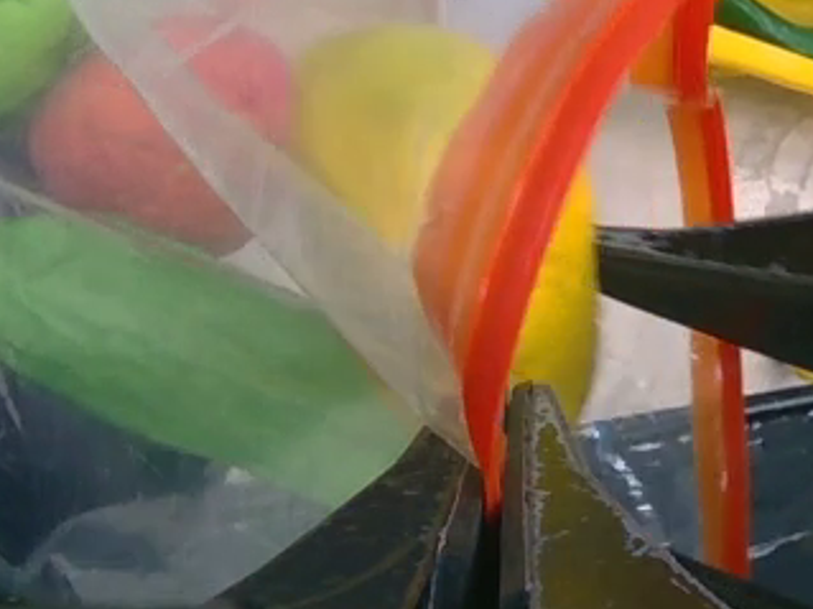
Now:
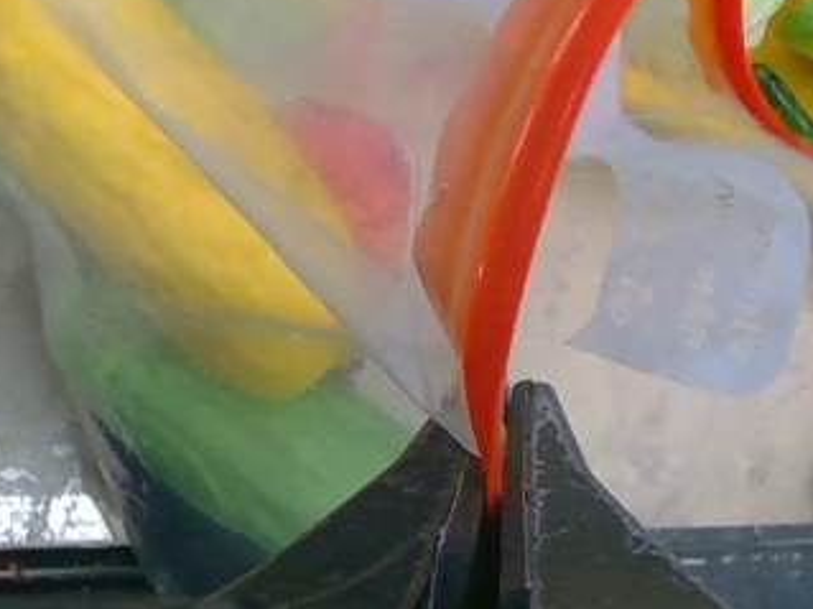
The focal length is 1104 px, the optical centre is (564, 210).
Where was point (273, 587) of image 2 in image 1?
on the gripper
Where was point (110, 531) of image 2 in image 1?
hidden
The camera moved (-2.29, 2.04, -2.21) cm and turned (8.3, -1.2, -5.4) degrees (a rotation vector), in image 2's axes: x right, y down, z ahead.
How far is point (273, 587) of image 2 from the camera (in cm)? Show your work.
Same point in image 1: it moves with the camera, so can't triangulate
Depth: about 7.8 cm
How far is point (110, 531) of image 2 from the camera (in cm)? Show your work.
Same point in image 1: hidden, so can't triangulate
Depth: about 34.4 cm
